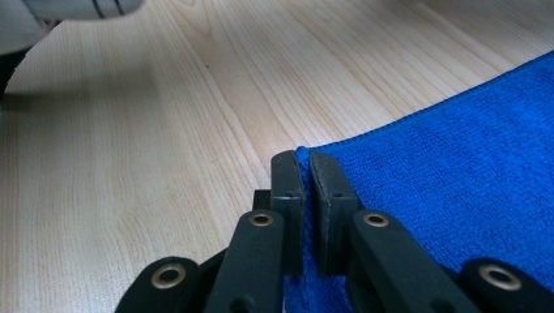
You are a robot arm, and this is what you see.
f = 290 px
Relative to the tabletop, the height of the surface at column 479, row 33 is 0.0 centimeters.
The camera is 11.4 centimeters above the tabletop.
